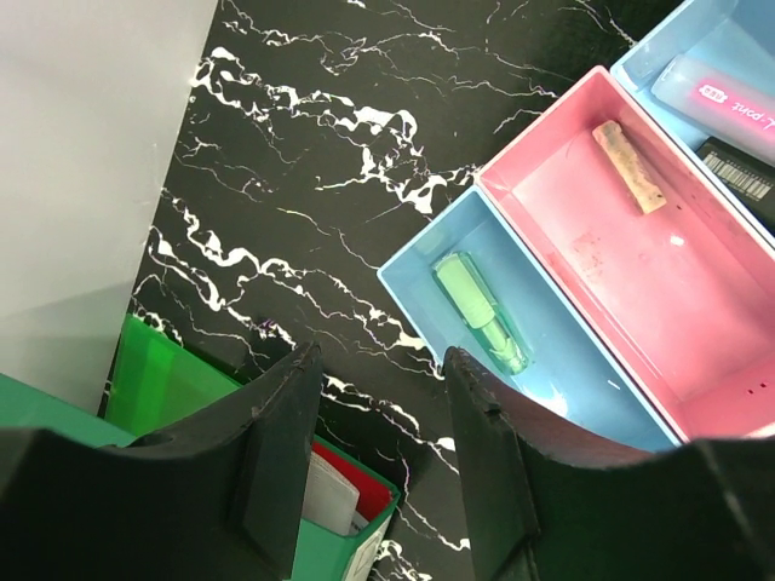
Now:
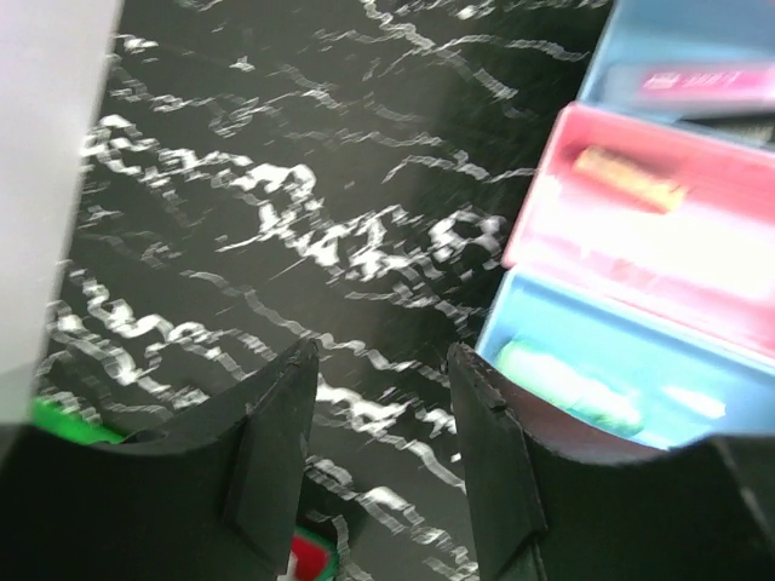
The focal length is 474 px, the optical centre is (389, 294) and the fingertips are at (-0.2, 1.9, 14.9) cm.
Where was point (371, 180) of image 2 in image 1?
[477, 132]
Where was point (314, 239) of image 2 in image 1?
[410, 187]
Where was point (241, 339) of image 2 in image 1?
[323, 280]
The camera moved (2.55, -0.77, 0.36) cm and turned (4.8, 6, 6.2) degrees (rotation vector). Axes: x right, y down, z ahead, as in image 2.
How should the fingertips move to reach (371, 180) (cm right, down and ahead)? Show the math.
Match in image 1: (477, 132)
Lens distortion: small
With the camera's turn undone = (477, 132) rotated by (-4.8, -6, -6.2) degrees = (410, 171)
Disparity in x = 410 − 371 = 39 px
Pixels from centre = 410 − 389 = 21 px
Depth = (focal length × move right − pixels from centre × move ahead) / disparity = (474 × 2.55 − 21 × 0.36) / 39 = (1208.7 − 7.56) / 39 = 1201.14 / 39 = 30.8 cm
Right of the camera = (x − centre x) × depth / focal length = (371 − 389) × 30.8 / 474 = -1.2 cm
Down from the camera = (y − centre y) × depth / focal length = (180 − 294) × 30.8 / 474 = -7.4 cm
From the fingertips = (right, down, depth) − fingertips = (-1.2, -7.4, 30.8) − (-0.2, 1.9, 14.9) = (-1.0, -9.3, 15.9) cm
Would the fingertips close on that exact spot? no
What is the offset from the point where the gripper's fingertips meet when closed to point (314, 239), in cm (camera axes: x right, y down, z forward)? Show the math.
Match in image 1: (410, 187)
Lens distortion: small
With the camera's turn undone = (410, 187) rotated by (-4.8, -6, -6.2) degrees = (351, 229)
Disparity in x = 351 − 314 = 37 px
Pixels from centre = 351 − 389 = -38 px
Depth = (focal length × move right − pixels from centre × move ahead) / disparity = (474 × 2.55 − (-38) × 0.36) / 37 = (1208.7 − (-13.68)) / 37 = 1222.38 / 37 = 33.0 cm
Right of the camera = (x − centre x) × depth / focal length = (314 − 389) × 33.0 / 474 = -5.2 cm
Down from the camera = (y − centre y) × depth / focal length = (239 − 294) × 33.0 / 474 = -3.8 cm
From the fingertips = (right, down, depth) − fingertips = (-5.2, -3.8, 33.0) − (-0.2, 1.9, 14.9) = (-5.0, -5.7, 18.1) cm
Would the fingertips close on that exact spot? no
